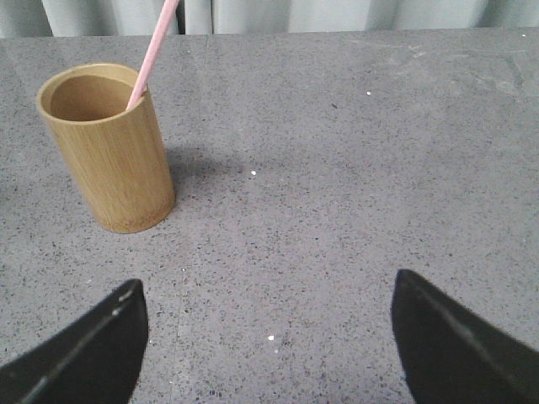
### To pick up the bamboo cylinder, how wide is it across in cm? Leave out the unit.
7.6

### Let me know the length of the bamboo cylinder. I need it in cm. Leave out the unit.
14.8

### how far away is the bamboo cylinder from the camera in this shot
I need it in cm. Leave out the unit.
30.5

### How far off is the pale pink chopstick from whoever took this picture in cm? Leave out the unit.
26.4

